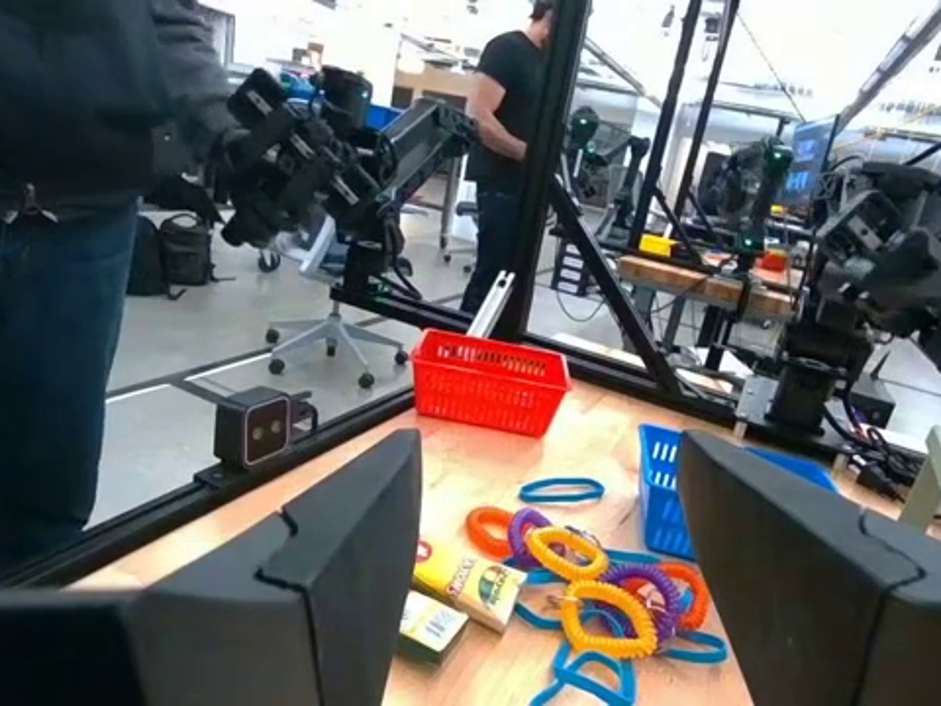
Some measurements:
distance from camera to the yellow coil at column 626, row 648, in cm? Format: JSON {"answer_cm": 34.1}
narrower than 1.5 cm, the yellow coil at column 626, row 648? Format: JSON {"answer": false}
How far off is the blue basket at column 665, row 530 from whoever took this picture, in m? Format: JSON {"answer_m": 0.452}
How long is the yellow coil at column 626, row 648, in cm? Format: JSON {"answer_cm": 5.2}
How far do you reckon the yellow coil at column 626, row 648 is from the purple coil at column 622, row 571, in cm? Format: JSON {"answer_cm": 5.1}
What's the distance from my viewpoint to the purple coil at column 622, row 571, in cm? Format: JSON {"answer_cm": 38.4}
